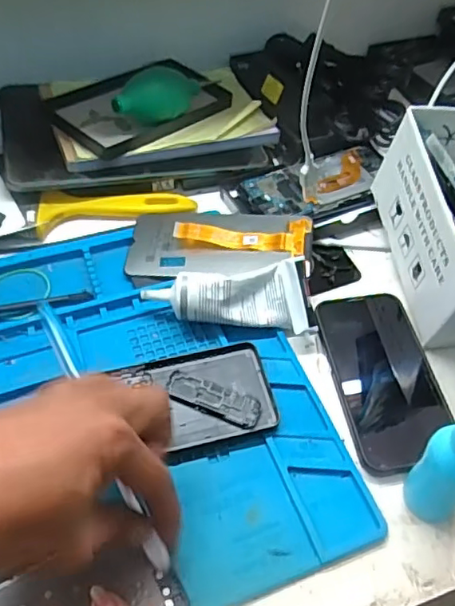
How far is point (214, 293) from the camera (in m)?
0.43
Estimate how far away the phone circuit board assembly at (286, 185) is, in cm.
56.4
